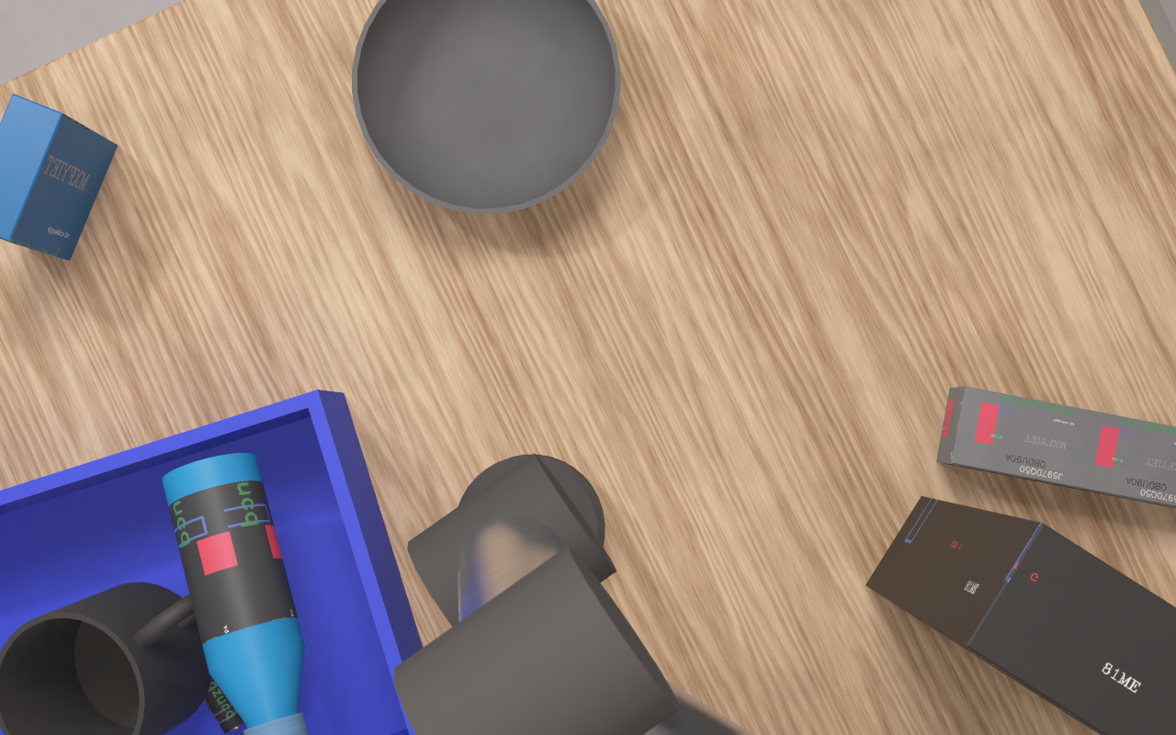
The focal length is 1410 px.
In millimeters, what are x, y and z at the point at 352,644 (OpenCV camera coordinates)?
(-134, 157, 797)

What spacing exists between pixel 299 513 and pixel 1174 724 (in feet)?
1.531

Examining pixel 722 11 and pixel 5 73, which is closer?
pixel 722 11

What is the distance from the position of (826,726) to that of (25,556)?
0.465 metres

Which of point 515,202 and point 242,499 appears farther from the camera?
point 515,202

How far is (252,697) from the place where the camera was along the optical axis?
2.253ft

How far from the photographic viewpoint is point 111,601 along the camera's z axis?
74.1 centimetres

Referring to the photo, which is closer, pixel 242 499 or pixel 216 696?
pixel 242 499

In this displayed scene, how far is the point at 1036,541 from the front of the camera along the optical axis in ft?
1.900

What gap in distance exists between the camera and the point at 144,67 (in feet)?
2.671

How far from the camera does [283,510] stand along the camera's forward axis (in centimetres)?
80.0

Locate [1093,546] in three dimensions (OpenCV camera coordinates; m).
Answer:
(0.287, 0.101, 0.798)

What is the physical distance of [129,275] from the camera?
0.809 metres

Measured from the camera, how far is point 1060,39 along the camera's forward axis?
31.89 inches

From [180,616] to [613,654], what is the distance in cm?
36.4

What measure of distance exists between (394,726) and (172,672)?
0.131 m

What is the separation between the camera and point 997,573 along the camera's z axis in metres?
0.595
